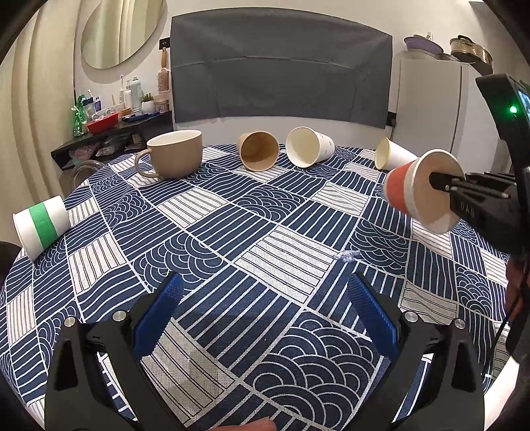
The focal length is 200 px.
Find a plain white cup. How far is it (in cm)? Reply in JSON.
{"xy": [394, 157], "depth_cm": 34.9}
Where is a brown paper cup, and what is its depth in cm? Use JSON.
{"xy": [258, 151], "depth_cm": 35.8}
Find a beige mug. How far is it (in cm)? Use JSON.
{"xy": [175, 153], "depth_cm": 28.4}
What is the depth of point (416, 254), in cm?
18.5
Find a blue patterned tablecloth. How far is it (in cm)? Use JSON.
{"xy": [231, 232], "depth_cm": 21.4}
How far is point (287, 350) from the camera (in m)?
0.114
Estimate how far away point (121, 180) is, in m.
0.324
